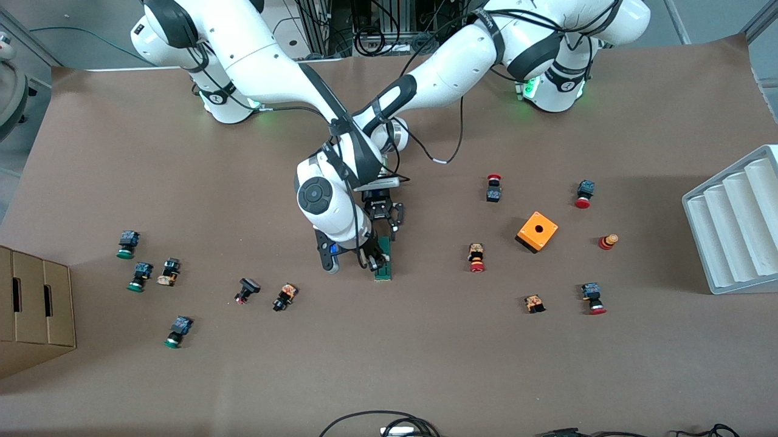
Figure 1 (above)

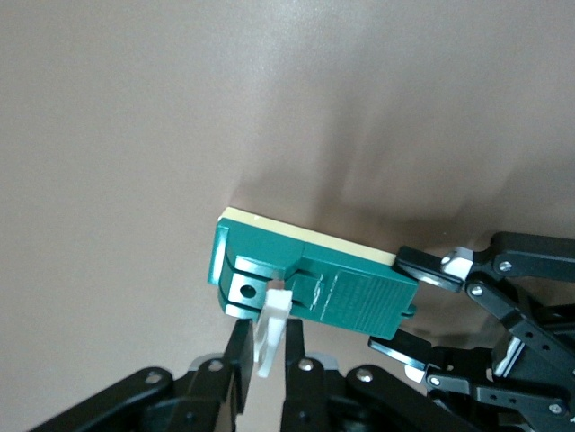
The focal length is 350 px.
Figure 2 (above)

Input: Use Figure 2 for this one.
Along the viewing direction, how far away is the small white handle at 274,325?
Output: 0.155 meters
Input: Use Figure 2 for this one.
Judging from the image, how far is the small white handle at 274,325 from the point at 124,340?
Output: 0.171 meters
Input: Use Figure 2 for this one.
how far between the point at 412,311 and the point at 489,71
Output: 0.133 meters
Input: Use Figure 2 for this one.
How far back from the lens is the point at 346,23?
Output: 0.173 meters
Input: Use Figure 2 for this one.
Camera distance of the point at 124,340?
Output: 0.266 meters
